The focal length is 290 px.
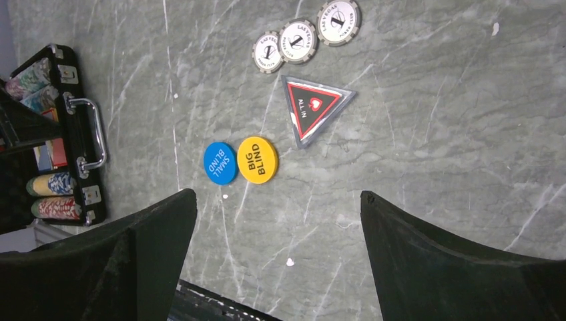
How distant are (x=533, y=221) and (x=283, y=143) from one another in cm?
20.5

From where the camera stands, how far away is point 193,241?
15.15 inches

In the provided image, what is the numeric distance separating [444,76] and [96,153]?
20.41 inches

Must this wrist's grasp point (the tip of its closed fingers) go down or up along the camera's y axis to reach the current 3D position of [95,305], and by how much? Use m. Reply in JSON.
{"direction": "down", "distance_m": 0.018}

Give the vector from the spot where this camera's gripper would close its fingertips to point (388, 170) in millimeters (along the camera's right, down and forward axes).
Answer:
(89, -9, 91)

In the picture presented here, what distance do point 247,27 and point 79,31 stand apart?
0.352 metres

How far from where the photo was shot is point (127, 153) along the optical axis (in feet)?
1.441

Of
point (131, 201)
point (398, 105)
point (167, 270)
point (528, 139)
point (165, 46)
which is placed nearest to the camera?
point (167, 270)

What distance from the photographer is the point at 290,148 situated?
28.7 cm

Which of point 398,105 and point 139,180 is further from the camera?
point 139,180

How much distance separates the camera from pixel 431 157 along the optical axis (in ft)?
0.727

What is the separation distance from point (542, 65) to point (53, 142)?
0.649 meters

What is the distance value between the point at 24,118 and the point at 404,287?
0.537 meters

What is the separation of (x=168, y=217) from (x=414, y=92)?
0.195 meters

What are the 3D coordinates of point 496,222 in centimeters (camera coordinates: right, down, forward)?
(14.9, 4.5, 20.5)

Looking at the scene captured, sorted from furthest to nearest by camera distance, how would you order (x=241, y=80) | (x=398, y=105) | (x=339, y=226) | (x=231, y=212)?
(x=231, y=212), (x=241, y=80), (x=339, y=226), (x=398, y=105)

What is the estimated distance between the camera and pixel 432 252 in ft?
0.237

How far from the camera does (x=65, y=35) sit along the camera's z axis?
1.609ft

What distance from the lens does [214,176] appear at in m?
0.339

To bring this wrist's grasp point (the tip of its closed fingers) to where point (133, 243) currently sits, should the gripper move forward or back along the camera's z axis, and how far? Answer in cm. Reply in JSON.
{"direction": "back", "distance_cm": 6.0}

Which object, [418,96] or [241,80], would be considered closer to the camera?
[418,96]

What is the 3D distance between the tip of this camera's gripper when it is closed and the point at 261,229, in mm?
182

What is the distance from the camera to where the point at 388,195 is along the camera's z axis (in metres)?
0.243

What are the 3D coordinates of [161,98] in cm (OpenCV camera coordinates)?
(-16.7, -8.0, 38.0)

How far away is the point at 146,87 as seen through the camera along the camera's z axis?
1.293 ft

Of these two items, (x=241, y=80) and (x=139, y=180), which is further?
(x=139, y=180)

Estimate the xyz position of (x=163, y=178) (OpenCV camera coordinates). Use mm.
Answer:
(-173, 27, 401)
